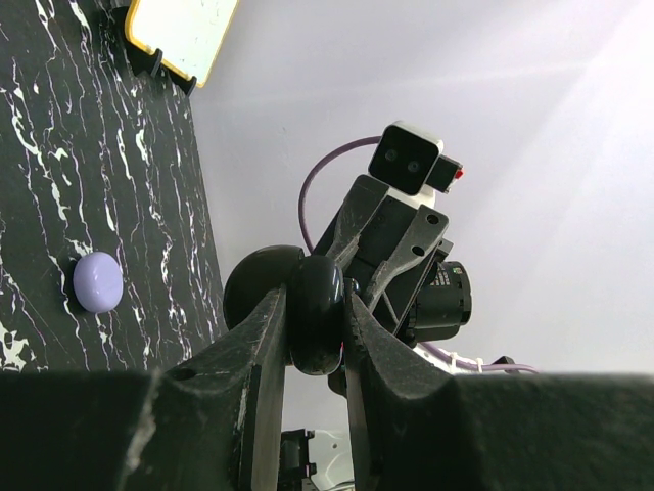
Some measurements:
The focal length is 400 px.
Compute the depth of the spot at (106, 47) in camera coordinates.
0.409 m
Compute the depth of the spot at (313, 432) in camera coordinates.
0.554 m
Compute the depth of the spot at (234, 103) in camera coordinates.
0.730 m
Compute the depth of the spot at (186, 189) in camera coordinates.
0.612 m
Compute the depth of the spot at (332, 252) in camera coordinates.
0.196 m
